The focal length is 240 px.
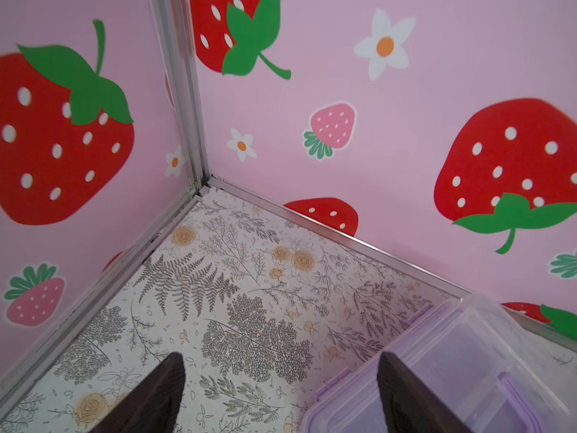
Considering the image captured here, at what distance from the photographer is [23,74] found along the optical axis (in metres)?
0.228

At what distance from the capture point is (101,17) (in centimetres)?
27.3

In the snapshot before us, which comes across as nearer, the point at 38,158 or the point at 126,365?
the point at 38,158

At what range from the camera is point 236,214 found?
46.9 centimetres

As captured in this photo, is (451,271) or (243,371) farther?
(451,271)

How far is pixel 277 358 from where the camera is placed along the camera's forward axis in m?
0.329

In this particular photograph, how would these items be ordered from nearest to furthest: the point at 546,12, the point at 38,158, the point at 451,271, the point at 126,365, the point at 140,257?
1. the point at 546,12
2. the point at 38,158
3. the point at 126,365
4. the point at 140,257
5. the point at 451,271

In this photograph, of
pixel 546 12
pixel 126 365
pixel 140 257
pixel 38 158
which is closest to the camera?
pixel 546 12

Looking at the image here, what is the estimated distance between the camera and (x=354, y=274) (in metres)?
0.426

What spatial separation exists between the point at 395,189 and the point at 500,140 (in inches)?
5.30

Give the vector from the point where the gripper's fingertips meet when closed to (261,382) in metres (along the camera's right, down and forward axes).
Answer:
(-0.032, 0.149, 0.217)

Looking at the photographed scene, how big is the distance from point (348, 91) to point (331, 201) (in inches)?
7.26

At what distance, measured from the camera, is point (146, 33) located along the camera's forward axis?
0.327 m

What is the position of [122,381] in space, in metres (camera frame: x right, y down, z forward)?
(-0.207, 0.192, 0.287)

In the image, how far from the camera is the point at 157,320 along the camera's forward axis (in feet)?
1.098

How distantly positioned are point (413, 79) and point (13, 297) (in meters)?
0.541

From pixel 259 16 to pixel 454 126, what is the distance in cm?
27.8

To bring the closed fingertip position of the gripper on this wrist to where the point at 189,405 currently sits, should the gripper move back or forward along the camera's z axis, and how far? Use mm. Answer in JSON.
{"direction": "forward", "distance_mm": 191}

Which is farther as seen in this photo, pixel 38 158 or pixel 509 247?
pixel 509 247

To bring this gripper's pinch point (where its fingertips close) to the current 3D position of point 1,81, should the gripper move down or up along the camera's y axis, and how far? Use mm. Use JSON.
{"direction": "up", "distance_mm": 168}

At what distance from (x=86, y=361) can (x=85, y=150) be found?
0.250 metres

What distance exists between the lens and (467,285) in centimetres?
45.6

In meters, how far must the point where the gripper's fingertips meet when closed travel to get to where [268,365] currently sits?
0.268

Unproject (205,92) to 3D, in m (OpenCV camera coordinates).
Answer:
(-0.143, -0.196, 0.419)

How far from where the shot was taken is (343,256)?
0.445 metres

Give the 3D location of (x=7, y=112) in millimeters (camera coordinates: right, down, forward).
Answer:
(-265, -91, 224)

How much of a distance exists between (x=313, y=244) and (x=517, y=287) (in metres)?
0.351
